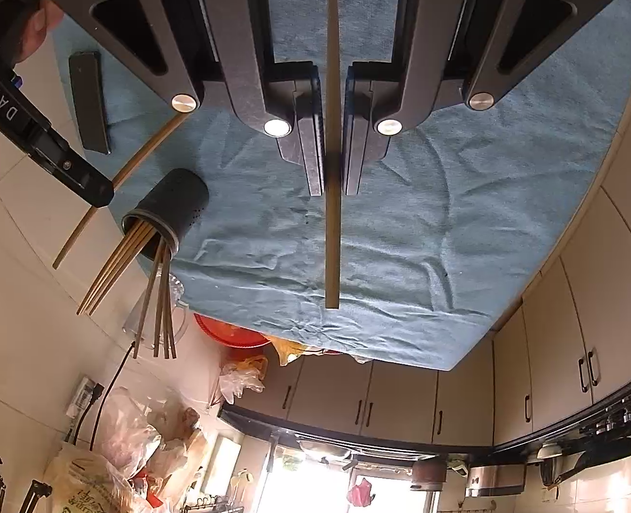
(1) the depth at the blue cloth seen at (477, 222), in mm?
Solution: 292 mm
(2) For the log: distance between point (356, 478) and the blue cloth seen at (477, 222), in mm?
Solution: 1899 mm
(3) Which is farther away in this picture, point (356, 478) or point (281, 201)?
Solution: Point (356, 478)
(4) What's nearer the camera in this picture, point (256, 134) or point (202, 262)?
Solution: Point (256, 134)
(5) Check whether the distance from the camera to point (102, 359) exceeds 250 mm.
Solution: Yes
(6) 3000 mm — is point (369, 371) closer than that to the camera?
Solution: Yes
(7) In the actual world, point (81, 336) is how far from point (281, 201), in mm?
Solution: 598 mm
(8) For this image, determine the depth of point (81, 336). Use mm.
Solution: 526 mm
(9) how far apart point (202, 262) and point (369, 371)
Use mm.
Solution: 1233 mm
